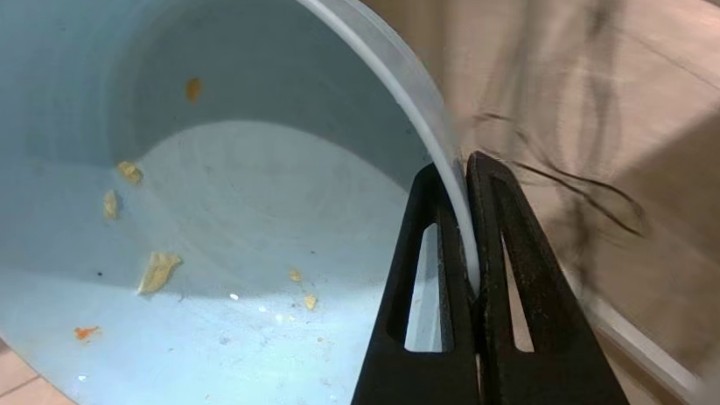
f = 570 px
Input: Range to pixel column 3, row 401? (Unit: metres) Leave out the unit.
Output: 0.850
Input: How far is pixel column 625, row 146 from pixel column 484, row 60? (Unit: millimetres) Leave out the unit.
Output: 393
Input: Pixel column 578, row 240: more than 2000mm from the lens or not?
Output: no
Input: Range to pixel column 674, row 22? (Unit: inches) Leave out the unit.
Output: 52.0
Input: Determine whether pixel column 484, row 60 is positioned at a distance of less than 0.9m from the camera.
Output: no
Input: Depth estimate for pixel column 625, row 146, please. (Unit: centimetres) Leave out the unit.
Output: 105.5
